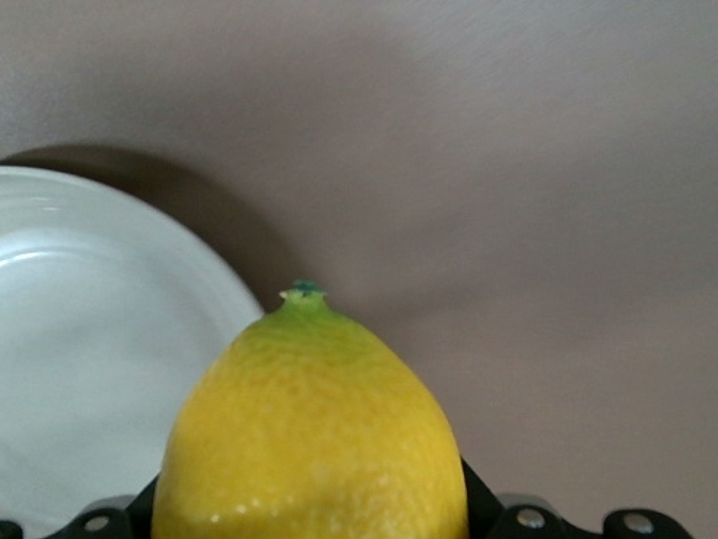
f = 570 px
what is distance of point (85, 51) to the camera
I need it in mm. Just the number.
195

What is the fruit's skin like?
The skin is yellow and slightly dimpled, turning green near the stem.

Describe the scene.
A yellow lemon with a green stem end is at the bottom of the view, between the dark gripper parts. A white plate is partly visible on the left, casting a shadow on a plain brownish-grey surface.

Is point (197, 459) nearer the camera than point (2, 21) is? Return a boolean.
True

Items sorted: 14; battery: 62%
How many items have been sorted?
14 items

camera to the lemon at (310, 456) distance pls
I need it in mm. Just the number.
96

More than 400 mm between the camera and point (472, 354)? Return a boolean.
False

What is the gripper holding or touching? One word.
Lemon

